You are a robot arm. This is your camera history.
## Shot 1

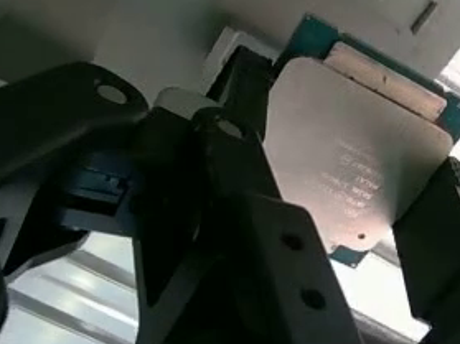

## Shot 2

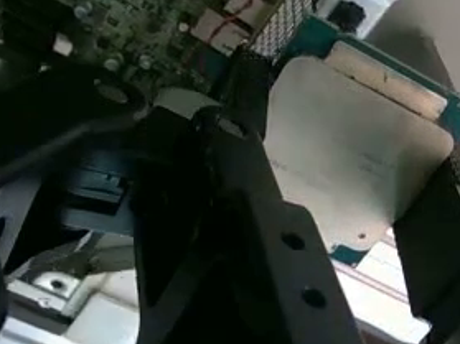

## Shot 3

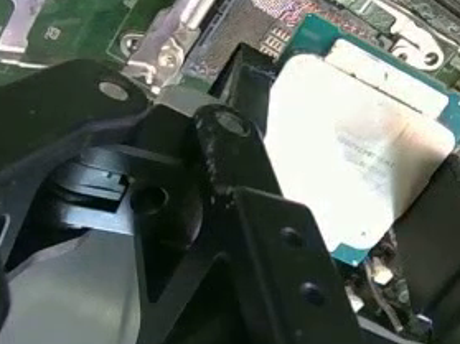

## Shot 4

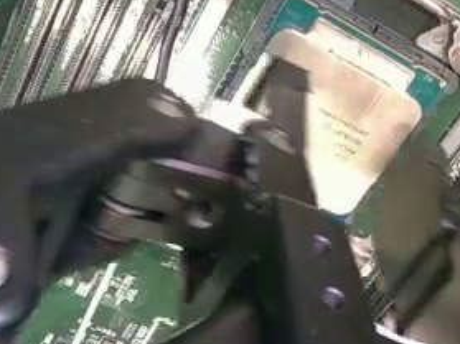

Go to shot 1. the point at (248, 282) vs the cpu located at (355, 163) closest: point at (248, 282)
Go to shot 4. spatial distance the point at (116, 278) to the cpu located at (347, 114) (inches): 3.6
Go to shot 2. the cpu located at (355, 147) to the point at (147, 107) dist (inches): 2.0
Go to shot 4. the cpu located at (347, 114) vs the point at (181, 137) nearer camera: point at (181, 137)
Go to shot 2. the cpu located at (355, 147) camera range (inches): 5.7
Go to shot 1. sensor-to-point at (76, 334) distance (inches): 12.7
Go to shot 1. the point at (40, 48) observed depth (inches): 9.1
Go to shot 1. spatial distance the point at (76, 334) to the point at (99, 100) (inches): 9.4
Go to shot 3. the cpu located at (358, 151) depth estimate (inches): 5.7
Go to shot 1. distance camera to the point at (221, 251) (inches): 3.6
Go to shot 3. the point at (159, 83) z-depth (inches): 9.6
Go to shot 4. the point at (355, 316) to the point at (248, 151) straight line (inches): 1.7
